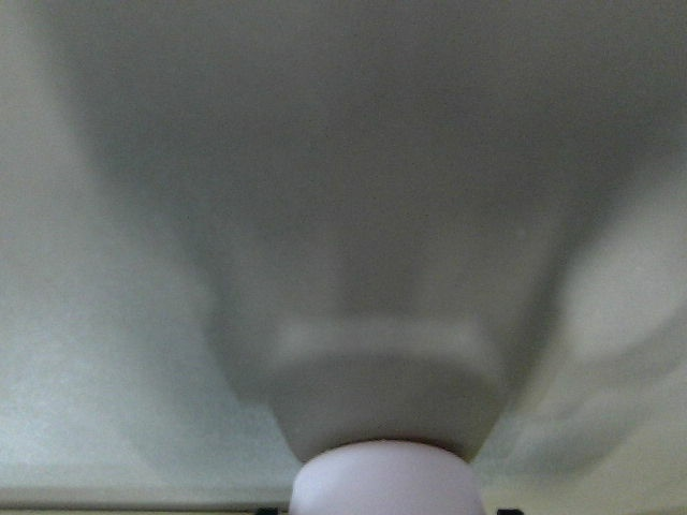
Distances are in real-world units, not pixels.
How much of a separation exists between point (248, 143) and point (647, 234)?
0.218 feet

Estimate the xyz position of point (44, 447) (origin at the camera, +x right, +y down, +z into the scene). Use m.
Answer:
(-0.101, 0.065, 0.167)

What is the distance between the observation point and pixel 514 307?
0.324 feet

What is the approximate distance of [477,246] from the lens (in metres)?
0.086

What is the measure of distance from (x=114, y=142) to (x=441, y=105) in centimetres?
4.7

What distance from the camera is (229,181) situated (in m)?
0.077

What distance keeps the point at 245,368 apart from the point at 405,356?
3.9 centimetres

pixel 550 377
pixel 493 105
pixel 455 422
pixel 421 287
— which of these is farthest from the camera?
pixel 455 422

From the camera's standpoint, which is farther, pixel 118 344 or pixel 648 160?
pixel 118 344

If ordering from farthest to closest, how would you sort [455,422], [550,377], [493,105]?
[455,422], [550,377], [493,105]

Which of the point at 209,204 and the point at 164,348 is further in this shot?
the point at 164,348

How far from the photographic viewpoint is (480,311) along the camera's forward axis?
10.0 centimetres

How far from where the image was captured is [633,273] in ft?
0.295

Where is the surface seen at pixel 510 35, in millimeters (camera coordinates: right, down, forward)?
(20, -26, 59)

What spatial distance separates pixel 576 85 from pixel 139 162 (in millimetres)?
63

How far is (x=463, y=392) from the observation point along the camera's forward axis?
0.414ft

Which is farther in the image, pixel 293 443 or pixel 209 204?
pixel 293 443

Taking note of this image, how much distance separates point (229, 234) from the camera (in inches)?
3.38

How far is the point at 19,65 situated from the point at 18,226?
3.4 centimetres

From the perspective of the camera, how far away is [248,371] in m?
0.122

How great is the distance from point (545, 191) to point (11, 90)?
0.078 metres

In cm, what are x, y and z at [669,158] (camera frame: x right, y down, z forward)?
(4.7, -1.4, 7.1)

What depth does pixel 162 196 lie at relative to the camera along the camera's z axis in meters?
0.080
